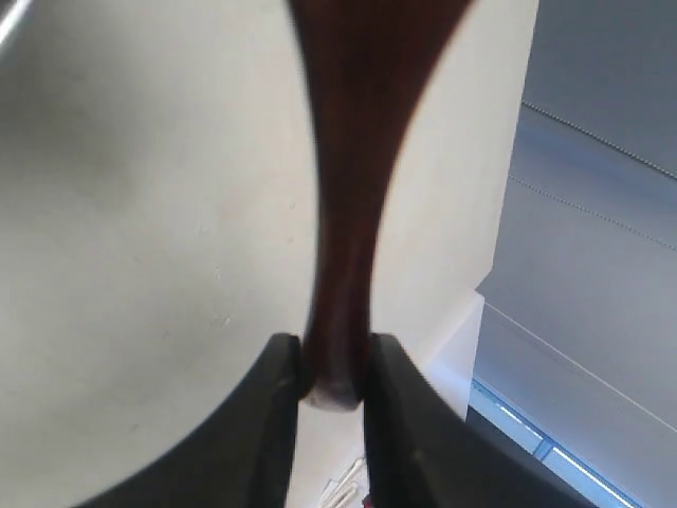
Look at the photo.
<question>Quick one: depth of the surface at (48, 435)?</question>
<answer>198 mm.</answer>
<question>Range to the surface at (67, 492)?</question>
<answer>222 mm.</answer>
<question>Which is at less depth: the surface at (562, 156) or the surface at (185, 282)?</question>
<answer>The surface at (185, 282).</answer>
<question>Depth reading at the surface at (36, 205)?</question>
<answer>149 mm.</answer>
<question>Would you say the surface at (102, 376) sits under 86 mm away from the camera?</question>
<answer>No.</answer>
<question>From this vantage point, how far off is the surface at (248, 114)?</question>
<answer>191 mm.</answer>
